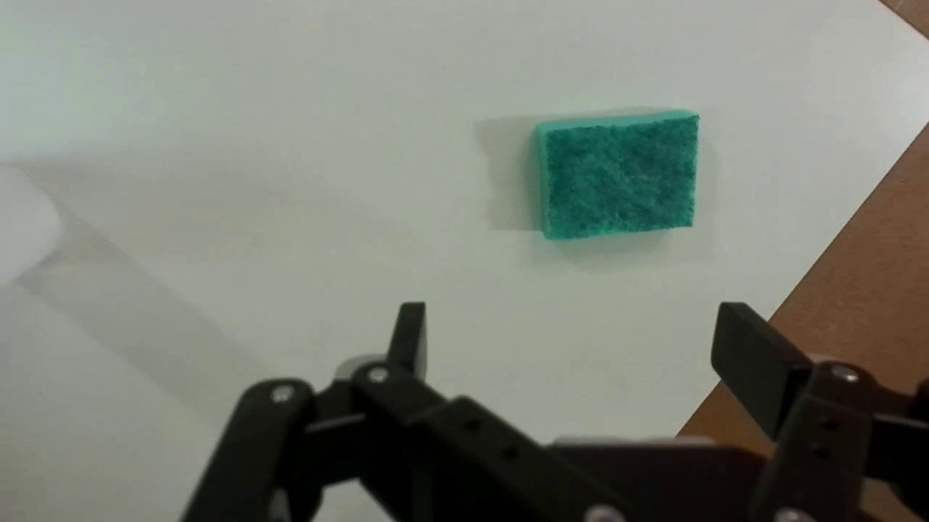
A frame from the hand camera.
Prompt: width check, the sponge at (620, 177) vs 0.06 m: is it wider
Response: Yes.

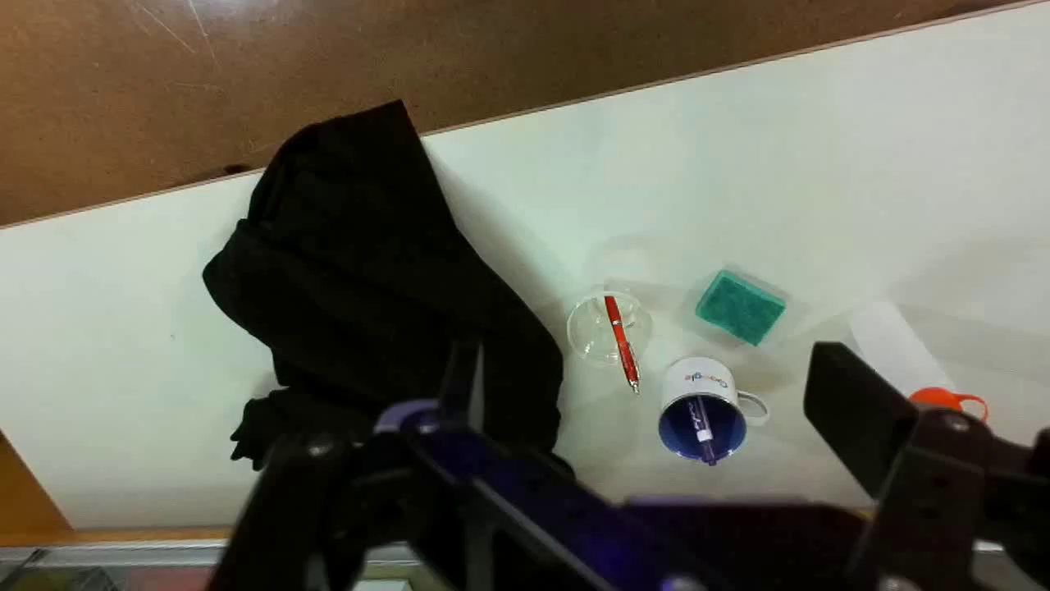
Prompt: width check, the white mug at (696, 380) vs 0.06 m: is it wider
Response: Yes.

